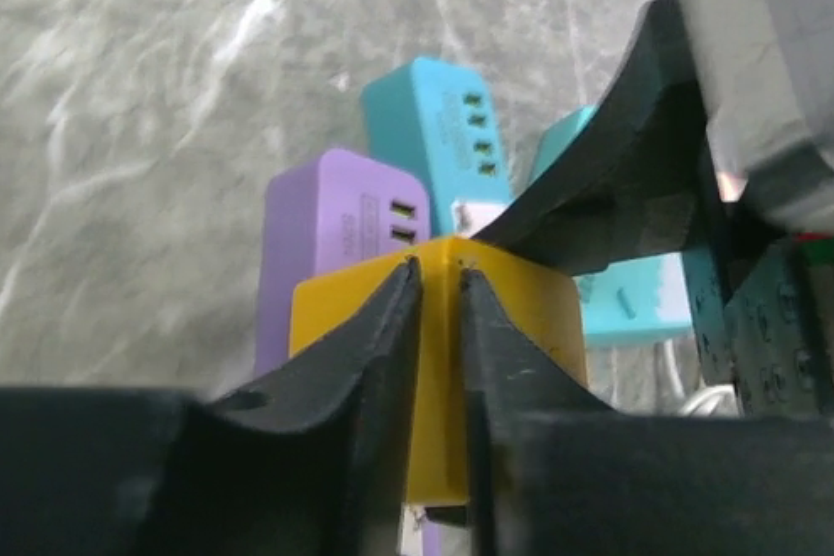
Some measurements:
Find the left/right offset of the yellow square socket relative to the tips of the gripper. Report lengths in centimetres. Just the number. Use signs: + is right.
2.5
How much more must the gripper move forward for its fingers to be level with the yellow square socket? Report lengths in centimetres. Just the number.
1.1
